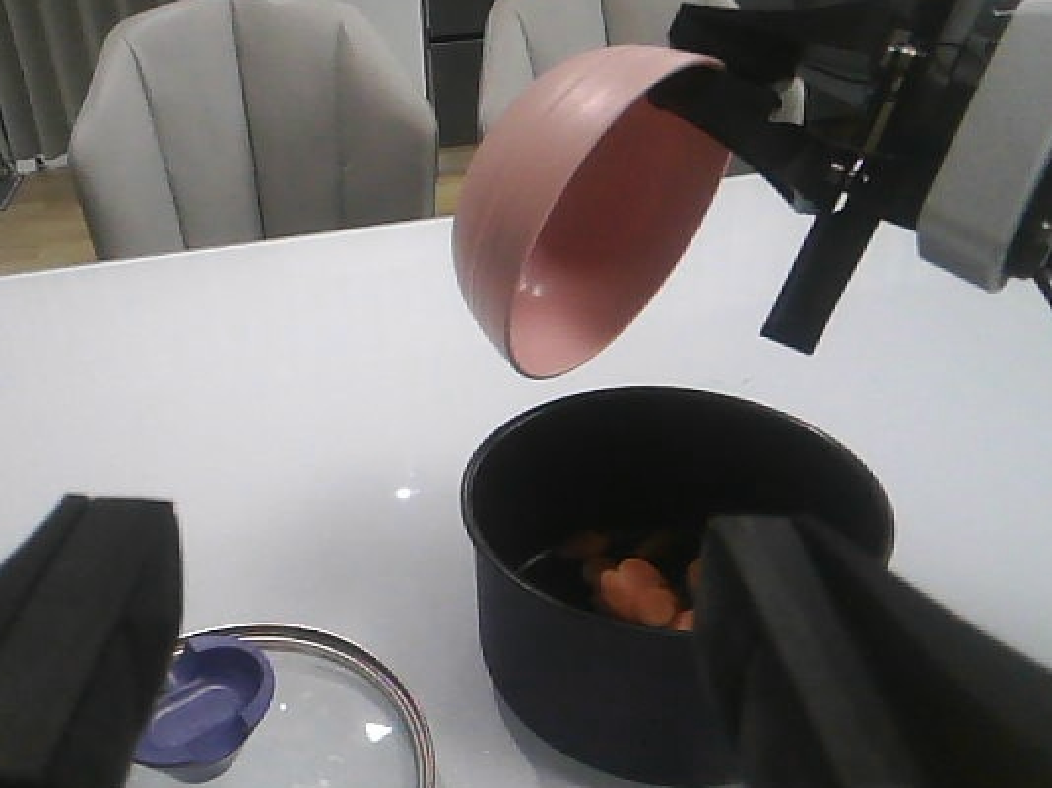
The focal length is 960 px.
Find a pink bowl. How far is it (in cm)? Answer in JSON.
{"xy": [580, 211], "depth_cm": 41.2}
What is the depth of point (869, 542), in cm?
37.0
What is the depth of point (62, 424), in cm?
64.9
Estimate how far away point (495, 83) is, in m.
1.324
